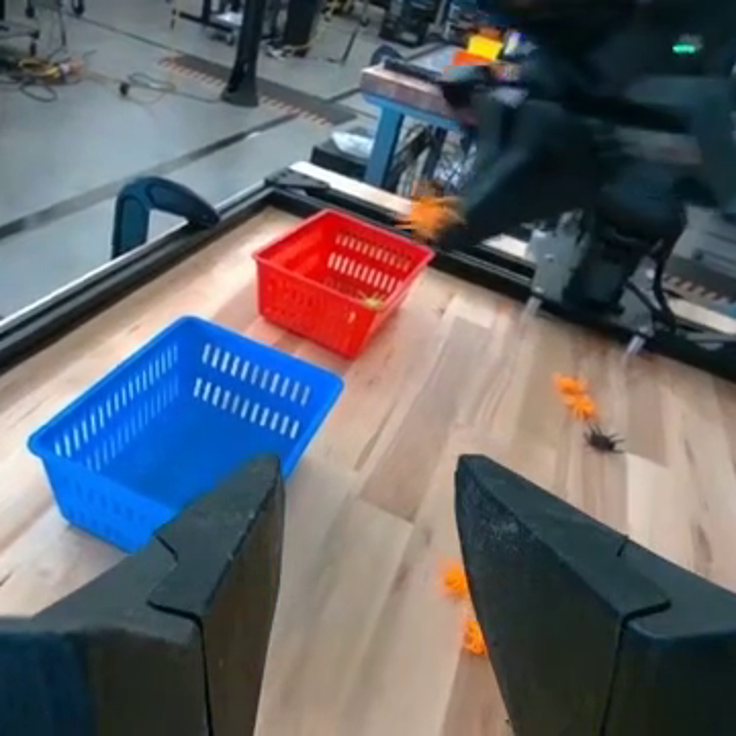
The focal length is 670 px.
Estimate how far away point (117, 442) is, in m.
0.381
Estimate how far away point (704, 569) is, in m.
0.427
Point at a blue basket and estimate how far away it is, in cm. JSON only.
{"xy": [211, 401], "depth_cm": 43.9}
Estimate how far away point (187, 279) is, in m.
0.581
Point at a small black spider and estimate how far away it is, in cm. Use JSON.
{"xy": [602, 440], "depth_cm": 51.8}
